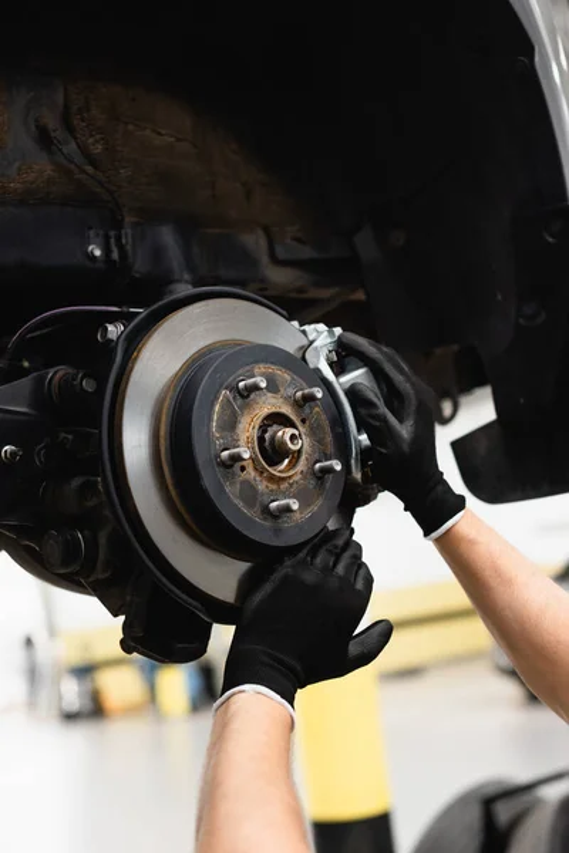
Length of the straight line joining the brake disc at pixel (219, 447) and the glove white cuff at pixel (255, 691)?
The distance of the brake disc at pixel (219, 447) from the glove white cuff at pixel (255, 691) is about 0.22 metres.
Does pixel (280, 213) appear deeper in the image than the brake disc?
yes
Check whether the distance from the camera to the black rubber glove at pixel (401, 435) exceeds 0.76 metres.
yes
